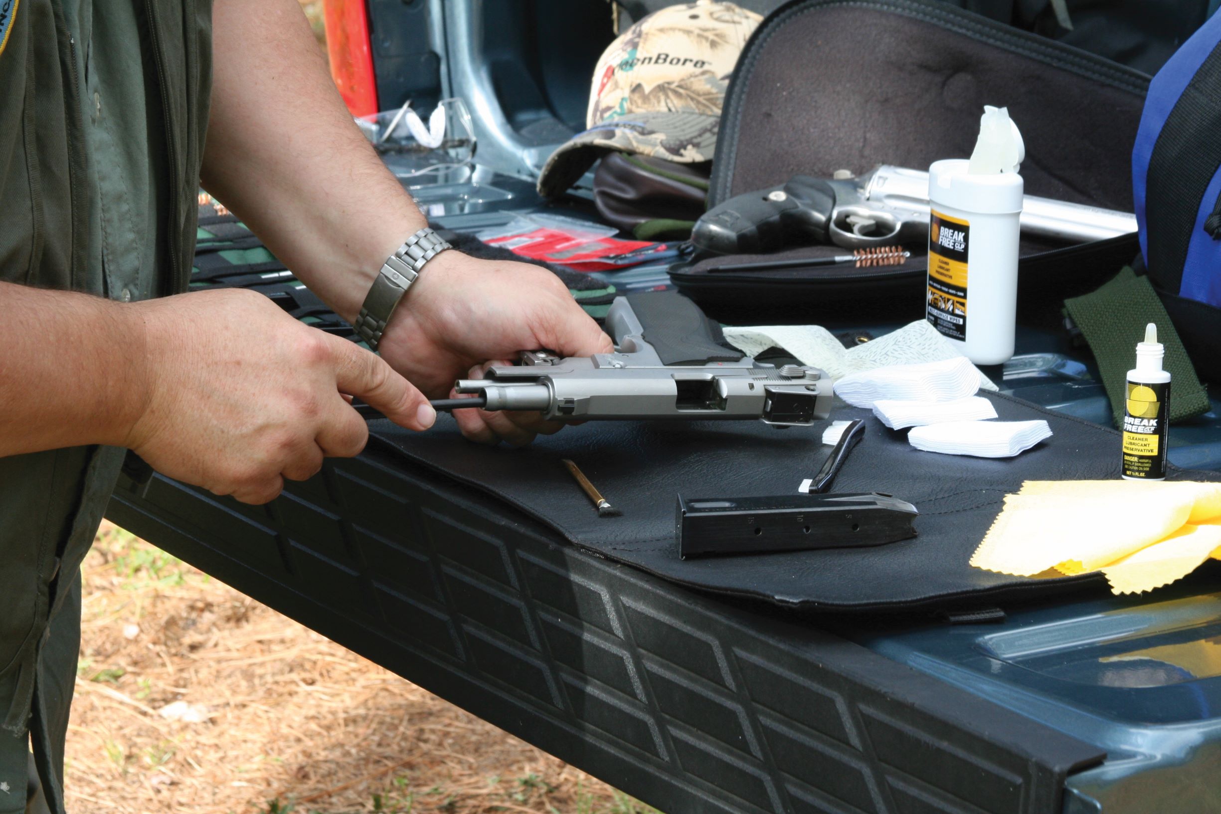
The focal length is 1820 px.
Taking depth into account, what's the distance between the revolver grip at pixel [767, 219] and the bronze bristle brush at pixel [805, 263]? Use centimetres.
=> Approximately 5.3 cm
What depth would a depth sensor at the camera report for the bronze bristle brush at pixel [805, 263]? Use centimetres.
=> Approximately 116.2 cm
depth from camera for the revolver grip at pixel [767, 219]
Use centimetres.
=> Approximately 119.9 cm
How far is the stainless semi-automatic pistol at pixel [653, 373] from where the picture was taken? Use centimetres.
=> Approximately 91.7 cm
